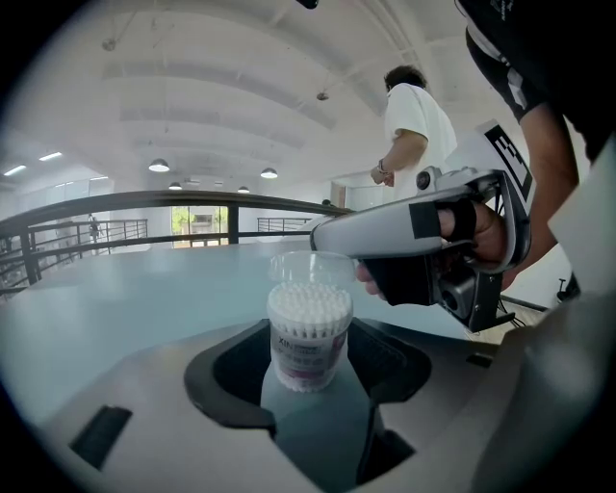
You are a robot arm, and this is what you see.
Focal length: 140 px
Q: Give me the range from the camera to the surface at column 364, row 202. Reply in plain English.
A: The surface at column 364, row 202 is at a depth of 200.0 inches.
Q: quick q: the surface at column 441, row 242 farther from cam than the surface at column 226, row 286? Answer yes or no.
A: No
Q: How far is the surface at column 249, row 148 from me, looking through this camera? Reply in plain English.
A: In this image, the depth of the surface at column 249, row 148 is roughly 162.9 inches.
Q: Which one's further back, the surface at column 340, row 168 or the surface at column 422, row 213? Reply in plain English.
A: Depth comparison of the surface at column 340, row 168 and the surface at column 422, row 213: the farther is the surface at column 340, row 168.
Q: What is the direct line distance between the surface at column 364, row 202 and the surface at column 406, row 231? Reply in plain English.
A: The surface at column 364, row 202 and the surface at column 406, row 231 are 223.3 inches apart.
